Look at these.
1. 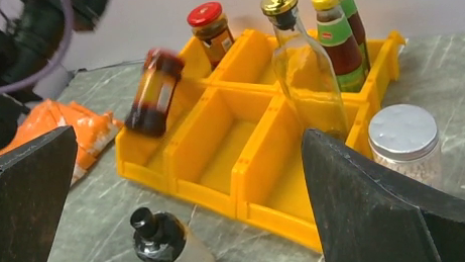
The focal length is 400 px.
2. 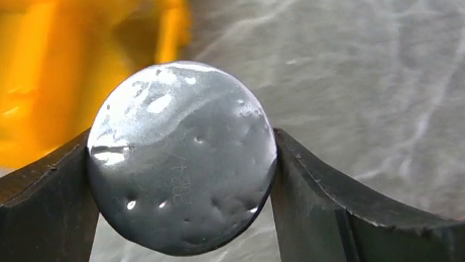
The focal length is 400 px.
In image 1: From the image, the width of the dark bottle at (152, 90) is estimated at 5.6 cm.
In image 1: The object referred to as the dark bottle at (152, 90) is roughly 13.9 cm long.
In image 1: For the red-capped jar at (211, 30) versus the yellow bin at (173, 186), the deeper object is the red-capped jar.
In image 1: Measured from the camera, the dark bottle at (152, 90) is 60.7 cm away.
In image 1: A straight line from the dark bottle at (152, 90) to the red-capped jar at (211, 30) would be 15.6 cm long.
